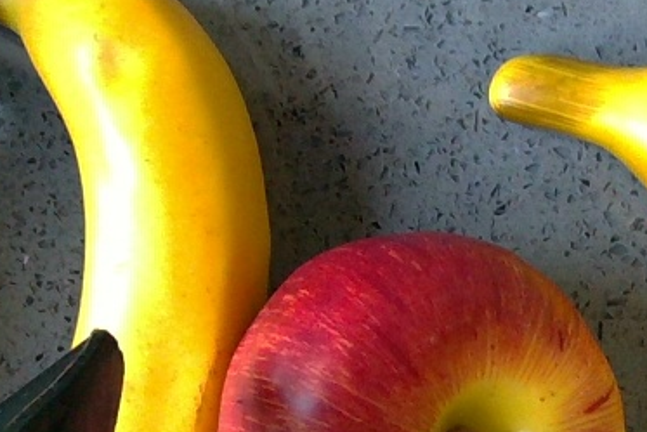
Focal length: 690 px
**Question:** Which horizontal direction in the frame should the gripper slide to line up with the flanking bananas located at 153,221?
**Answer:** left

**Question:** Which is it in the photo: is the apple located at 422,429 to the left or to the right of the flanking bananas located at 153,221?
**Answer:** right

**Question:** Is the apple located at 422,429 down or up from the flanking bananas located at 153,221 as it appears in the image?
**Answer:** down

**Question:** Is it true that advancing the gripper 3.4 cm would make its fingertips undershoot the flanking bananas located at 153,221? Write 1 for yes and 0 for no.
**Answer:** 1

